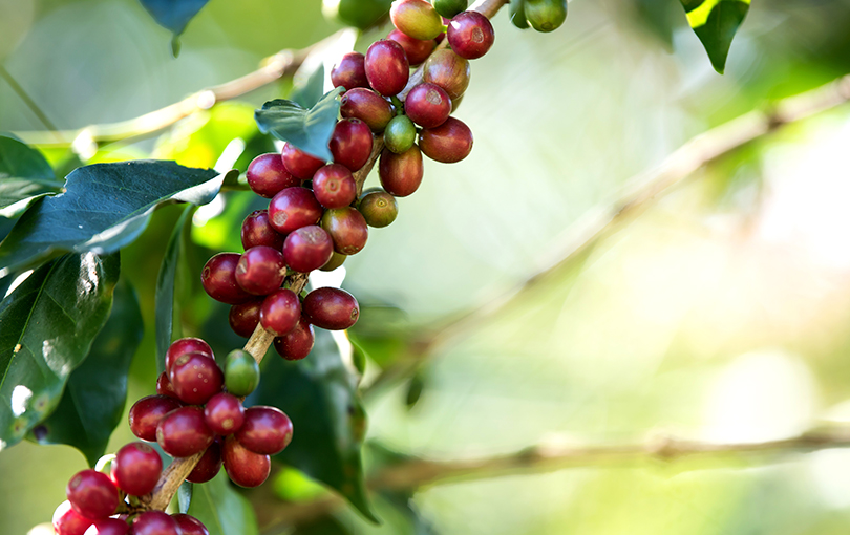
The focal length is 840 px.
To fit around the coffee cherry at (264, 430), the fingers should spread 13 mm.
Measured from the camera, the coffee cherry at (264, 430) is 217 mm away.
